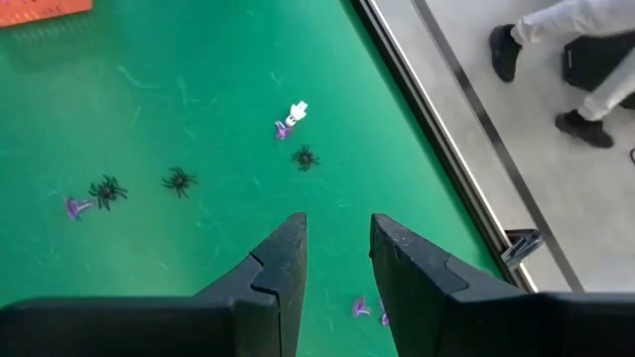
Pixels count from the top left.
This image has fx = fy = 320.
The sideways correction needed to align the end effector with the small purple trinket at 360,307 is 4.0 cm to the right.
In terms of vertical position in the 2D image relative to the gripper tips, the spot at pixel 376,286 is further down.
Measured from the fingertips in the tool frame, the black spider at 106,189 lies 22.0 cm to the left, 6.8 cm down and 20.0 cm forward.
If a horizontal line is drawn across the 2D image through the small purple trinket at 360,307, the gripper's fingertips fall above it.
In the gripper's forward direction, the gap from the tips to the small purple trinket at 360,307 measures 19.7 cm.
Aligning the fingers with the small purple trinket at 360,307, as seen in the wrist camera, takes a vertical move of 21.3 cm down.
